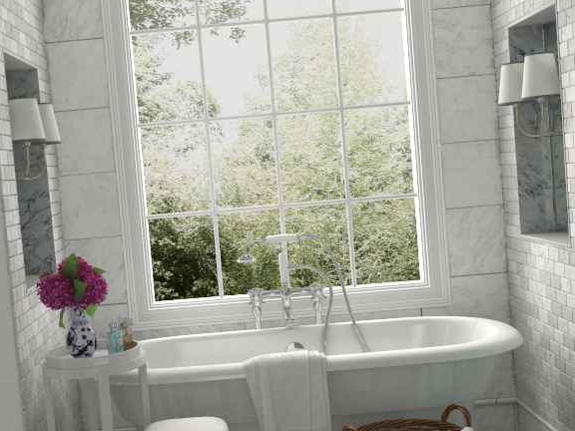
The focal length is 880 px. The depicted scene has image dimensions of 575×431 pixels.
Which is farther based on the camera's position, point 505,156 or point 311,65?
point 311,65

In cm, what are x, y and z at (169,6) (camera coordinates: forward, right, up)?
(992, -133, 236)

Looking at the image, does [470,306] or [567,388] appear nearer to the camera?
[567,388]

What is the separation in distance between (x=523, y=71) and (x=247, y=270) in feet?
19.7

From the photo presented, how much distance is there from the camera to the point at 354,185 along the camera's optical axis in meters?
10.2

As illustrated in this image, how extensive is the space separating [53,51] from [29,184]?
2.60 ft

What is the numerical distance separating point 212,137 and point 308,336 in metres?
5.57

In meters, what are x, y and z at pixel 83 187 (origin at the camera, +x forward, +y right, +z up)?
(4.93, -1.15, 0.16)

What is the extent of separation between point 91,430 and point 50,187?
1.39 m

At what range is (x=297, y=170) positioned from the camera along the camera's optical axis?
10103mm

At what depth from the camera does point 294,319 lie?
4.63m

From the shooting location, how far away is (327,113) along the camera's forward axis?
397 inches

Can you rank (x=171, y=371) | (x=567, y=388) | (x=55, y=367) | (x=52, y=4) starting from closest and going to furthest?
(x=55, y=367) < (x=171, y=371) < (x=567, y=388) < (x=52, y=4)

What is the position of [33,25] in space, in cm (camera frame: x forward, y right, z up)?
(461, -134, 101)

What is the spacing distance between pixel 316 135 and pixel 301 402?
6439mm

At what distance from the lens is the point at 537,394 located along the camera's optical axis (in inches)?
187

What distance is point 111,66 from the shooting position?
16.1 ft

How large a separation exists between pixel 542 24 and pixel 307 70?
5.48 meters

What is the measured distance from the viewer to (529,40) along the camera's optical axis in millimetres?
4754

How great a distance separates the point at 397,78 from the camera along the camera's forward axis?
33.2 ft

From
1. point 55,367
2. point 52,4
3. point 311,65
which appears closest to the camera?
point 55,367

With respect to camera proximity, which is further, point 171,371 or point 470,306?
point 470,306

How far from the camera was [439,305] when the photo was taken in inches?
200
